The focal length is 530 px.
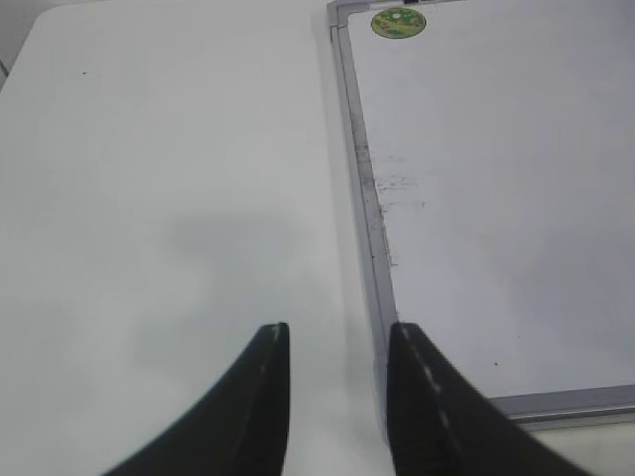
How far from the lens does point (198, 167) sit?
0.44 m

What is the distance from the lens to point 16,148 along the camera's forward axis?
0.47 m

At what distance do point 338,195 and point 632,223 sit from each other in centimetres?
20.7

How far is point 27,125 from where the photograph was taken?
0.49 m

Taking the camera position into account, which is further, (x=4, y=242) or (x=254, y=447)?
(x=4, y=242)

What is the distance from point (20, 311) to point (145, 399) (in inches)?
4.65

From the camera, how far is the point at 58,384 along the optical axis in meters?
0.34

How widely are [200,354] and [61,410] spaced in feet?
0.28

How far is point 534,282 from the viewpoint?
1.143 feet

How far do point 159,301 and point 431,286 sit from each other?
18.3 centimetres

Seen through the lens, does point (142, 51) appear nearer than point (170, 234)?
No

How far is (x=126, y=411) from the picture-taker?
32.4 cm

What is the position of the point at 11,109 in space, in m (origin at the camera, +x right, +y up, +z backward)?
(-0.287, 0.121, -0.509)

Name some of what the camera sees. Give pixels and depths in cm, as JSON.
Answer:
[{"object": "board", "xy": [513, 217], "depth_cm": 38.0}]

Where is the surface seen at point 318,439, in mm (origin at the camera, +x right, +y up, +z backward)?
(0, -112, -304)

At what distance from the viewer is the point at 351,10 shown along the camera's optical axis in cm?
54.6

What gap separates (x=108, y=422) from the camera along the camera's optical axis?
1.051 ft

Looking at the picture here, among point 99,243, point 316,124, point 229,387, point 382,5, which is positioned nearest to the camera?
point 229,387
